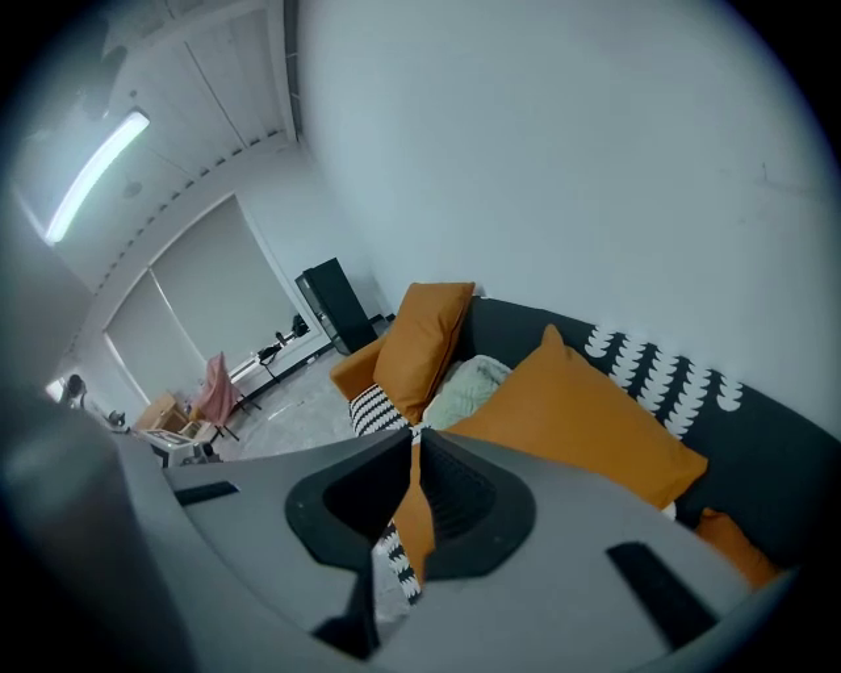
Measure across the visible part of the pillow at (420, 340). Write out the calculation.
Real span ≈ 47.9 cm
Edge pixels: (394, 405), (444, 285)
Span in pixels = √((444 − 394)² + (405 − 285)²) = 130 px
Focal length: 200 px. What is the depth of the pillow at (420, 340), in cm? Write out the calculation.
Distance from the camera = focal length × real span / span in pixels = 200 × 47.9 / 130 = 73.7 cm
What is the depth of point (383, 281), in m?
2.067
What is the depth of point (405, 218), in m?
0.871
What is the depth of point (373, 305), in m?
2.688
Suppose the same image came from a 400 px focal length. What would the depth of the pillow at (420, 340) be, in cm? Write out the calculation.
Distance from the camera = focal length × real span / span in pixels = 400 × 47.9 / 130 = 147.4 cm
